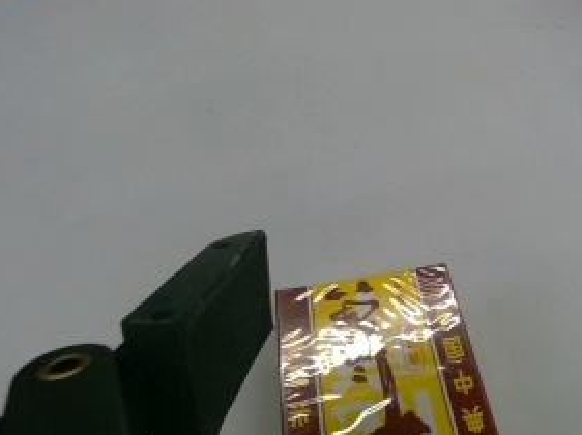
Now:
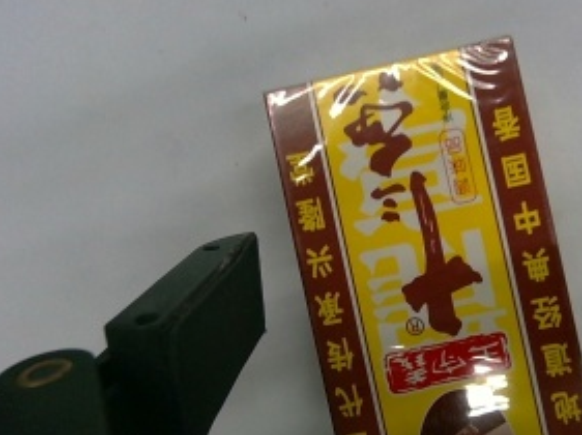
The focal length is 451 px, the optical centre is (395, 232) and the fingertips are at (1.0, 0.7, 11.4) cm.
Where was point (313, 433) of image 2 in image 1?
out of view
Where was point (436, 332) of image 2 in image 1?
out of view
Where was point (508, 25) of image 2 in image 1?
[442, 259]
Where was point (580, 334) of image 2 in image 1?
out of view
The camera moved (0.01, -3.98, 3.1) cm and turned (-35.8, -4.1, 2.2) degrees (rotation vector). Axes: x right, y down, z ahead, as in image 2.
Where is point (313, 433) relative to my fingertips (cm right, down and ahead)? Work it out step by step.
Same point in image 1: out of view, so can't triangulate
Depth ~ 13.2 cm
Right of the camera = (x - centre x) * depth / focal length = (313 - 395) * 13.2 / 451 = -2.4 cm
Down from the camera = (y - centre y) * depth / focal length = (433 - 232) * 13.2 / 451 = 5.9 cm
Offset = (right, down, depth) - fingertips = (-2.4, 5.9, 13.2) - (1.0, 0.7, 11.4) = (-3.4, 5.2, 1.8) cm
Between the fingers? no
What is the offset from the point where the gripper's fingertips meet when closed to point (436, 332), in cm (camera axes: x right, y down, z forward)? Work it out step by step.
Same point in image 1: out of view, so can't triangulate
Depth ~ 10.3 cm
Right of the camera = (x - centre x) * depth / focal length = (436 - 395) * 10.3 / 451 = 0.9 cm
Down from the camera = (y - centre y) * depth / focal length = (332 - 232) * 10.3 / 451 = 2.3 cm
Offset = (right, down, depth) - fingertips = (0.9, 2.3, 10.3) - (1.0, 0.7, 11.4) = (-0.1, 1.6, -1.1) cm
Between the fingers? maybe
